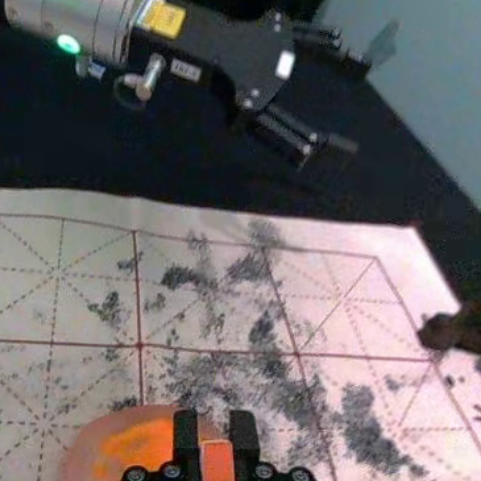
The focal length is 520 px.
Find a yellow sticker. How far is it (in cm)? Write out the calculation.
Position in the image: (164, 19)
Edges: (147, 11), (181, 25)
Span in the image = √((181 − 147)² + (25 − 11)²) = 37 px
True span ≈ 2.2 cm
Distance from the camera = focal length × true span ÷ span in the image = 520 × 2.2 ÷ 37 = 30.9 cm
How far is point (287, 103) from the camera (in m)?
0.604
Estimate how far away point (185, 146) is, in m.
0.472
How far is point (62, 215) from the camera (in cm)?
36.6
